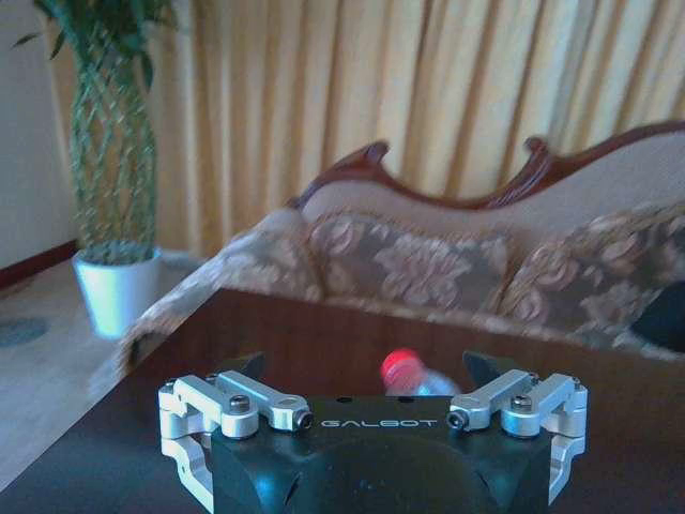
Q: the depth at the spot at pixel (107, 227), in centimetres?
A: around 173.6 cm
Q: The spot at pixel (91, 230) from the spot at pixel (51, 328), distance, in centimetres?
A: around 50.4 cm
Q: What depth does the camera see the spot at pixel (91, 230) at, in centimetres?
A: around 168.1 cm
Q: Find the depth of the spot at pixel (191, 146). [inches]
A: around 87.2 in
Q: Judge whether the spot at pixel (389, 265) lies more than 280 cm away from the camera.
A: no
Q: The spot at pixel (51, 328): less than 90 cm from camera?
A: no
